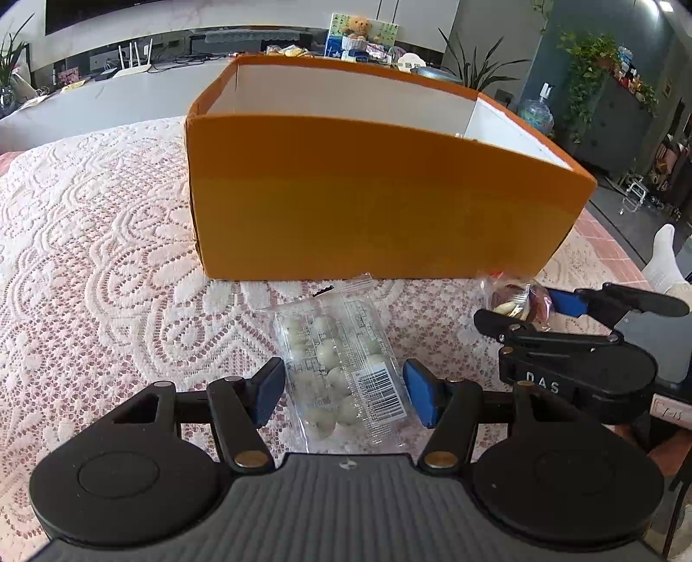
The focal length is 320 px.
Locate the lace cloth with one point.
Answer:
(100, 268)

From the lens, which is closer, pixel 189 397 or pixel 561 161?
pixel 189 397

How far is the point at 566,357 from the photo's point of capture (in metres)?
0.132

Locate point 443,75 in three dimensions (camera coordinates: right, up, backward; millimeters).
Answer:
(478, 1060, -1296)

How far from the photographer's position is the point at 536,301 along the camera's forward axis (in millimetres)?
205

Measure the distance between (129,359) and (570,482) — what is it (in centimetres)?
21.0

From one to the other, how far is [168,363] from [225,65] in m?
1.555

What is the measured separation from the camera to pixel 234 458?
6.0cm

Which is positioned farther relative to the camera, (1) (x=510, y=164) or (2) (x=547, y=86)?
(2) (x=547, y=86)

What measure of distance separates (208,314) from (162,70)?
1.560m

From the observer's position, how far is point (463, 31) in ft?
4.733

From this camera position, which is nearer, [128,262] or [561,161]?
[128,262]

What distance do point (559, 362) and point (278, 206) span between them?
16.8 cm

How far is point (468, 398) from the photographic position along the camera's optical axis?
3.41 inches

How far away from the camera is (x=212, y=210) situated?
16.5 centimetres

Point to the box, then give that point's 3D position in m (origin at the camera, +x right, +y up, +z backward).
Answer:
[381, 203], at (0.020, 0.050, -0.183)

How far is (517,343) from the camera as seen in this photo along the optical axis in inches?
6.37

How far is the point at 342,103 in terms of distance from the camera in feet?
1.039

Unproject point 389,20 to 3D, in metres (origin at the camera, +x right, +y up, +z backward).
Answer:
(0.237, 1.519, -1.349)
